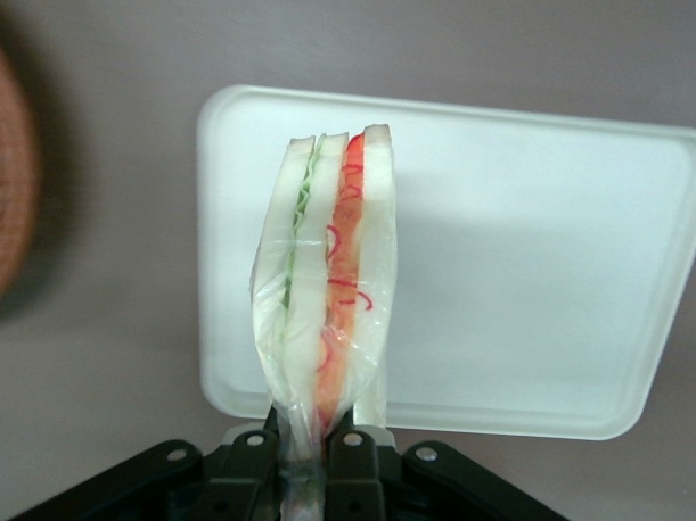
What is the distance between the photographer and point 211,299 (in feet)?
1.169

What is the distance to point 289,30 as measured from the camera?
0.995 ft

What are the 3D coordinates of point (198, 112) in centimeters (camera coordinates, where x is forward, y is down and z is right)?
(31.7, -10.6, -10.7)

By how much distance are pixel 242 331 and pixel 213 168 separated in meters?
0.132

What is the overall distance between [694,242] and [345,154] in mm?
323

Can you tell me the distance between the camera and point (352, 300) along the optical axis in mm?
133

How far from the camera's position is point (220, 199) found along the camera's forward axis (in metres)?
0.333

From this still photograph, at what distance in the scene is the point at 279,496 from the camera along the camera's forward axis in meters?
0.121

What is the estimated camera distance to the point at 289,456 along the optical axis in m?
0.127

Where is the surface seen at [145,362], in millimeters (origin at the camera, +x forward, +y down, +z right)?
(373, 86, -172)

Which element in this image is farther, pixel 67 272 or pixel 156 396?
pixel 156 396

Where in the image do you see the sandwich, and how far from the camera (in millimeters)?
(325, 294), 134 millimeters

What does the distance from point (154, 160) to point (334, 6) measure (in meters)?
0.168

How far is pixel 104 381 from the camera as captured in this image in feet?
1.240

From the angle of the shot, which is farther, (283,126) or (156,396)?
(156,396)

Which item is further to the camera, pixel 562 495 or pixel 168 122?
pixel 562 495

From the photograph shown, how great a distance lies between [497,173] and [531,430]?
23.4 centimetres

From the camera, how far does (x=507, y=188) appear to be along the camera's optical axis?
0.331 m

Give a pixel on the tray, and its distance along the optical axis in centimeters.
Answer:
(530,269), 34.9 centimeters
